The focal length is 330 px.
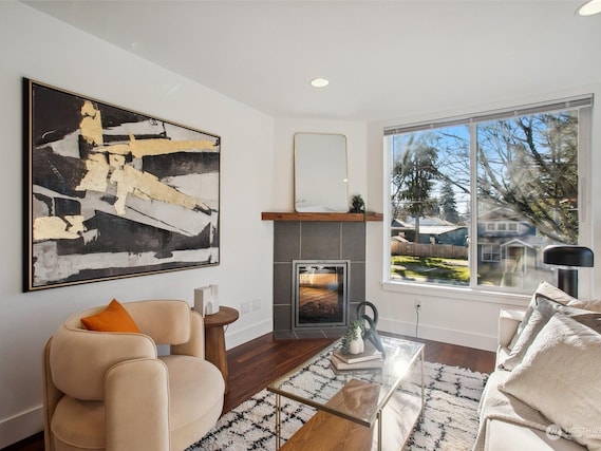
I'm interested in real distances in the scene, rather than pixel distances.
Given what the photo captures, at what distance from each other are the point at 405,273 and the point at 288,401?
219 cm

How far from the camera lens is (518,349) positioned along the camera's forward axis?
5.68 feet

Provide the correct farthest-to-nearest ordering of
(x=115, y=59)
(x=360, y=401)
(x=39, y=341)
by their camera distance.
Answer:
(x=115, y=59)
(x=39, y=341)
(x=360, y=401)

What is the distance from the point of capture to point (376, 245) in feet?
12.8

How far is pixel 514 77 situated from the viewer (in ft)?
9.13

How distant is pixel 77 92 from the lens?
6.58 feet

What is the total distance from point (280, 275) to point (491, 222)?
88.9 inches

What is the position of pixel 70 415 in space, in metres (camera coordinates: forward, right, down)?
(1.33, -0.95, 0.78)

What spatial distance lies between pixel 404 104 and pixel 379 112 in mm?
302

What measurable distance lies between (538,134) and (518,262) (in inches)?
48.1

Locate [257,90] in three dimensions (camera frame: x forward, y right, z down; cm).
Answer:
(300, -40, -123)

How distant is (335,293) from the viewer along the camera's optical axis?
385cm

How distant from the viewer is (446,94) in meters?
3.14

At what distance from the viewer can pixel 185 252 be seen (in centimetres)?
270

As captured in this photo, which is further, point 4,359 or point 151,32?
point 151,32

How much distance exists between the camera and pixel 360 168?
12.9ft

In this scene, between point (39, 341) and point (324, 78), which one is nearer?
point (39, 341)

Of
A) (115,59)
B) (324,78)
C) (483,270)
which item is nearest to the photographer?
(115,59)

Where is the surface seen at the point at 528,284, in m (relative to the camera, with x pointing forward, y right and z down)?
(3.25, 2.17, 0.56)

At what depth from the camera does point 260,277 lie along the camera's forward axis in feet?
11.8

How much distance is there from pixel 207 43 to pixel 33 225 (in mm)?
1560

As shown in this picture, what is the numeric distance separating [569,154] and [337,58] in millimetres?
2307

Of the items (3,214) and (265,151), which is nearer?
(3,214)
